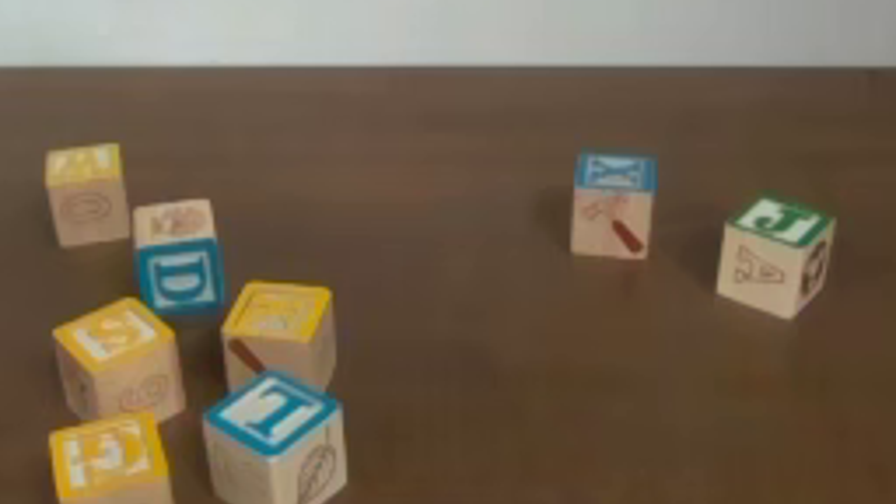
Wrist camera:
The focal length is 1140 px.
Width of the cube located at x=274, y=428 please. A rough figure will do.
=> 5 cm.
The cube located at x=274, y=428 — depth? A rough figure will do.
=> 33 cm.
